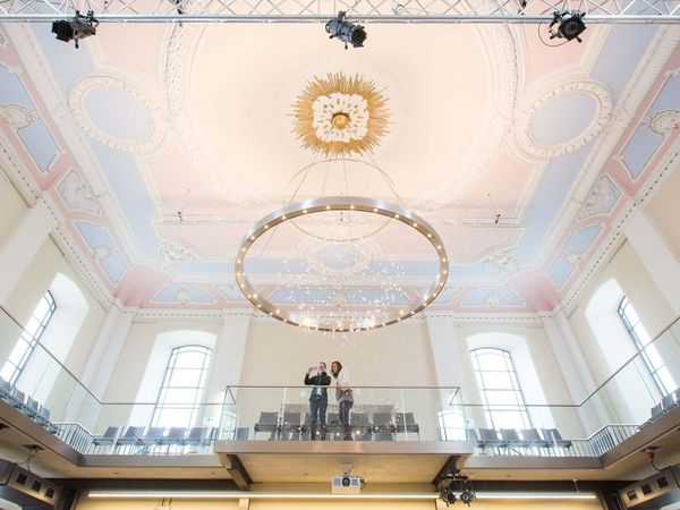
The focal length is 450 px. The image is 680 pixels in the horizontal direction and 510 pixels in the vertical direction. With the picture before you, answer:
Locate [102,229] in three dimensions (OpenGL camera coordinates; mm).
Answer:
(-5842, 627, -11102)

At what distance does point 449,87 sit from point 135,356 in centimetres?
1071

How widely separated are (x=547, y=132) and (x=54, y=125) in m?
9.83

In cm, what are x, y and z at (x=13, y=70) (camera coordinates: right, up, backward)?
(-571, 322, -788)

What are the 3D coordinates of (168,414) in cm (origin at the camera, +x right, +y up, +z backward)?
(-462, -429, -1215)

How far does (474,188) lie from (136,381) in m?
10.1

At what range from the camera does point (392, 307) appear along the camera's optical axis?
1379cm

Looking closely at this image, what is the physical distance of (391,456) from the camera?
858cm

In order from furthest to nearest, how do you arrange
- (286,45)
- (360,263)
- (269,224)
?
(360,263)
(286,45)
(269,224)

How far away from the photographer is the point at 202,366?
13.3m

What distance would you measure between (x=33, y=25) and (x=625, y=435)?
13.8m

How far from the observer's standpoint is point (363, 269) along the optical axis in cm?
1288

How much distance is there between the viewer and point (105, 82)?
838cm

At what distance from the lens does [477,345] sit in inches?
540

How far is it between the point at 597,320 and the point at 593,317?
0.38ft

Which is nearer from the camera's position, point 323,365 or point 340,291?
point 323,365

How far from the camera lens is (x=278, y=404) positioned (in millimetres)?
9711

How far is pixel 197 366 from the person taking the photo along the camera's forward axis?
43.8 feet

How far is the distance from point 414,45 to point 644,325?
303 inches

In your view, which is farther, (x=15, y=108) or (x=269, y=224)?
(x=15, y=108)

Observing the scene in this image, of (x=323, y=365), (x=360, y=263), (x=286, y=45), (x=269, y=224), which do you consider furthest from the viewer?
(x=360, y=263)

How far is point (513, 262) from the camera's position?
40.6 feet

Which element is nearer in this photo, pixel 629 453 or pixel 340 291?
pixel 629 453
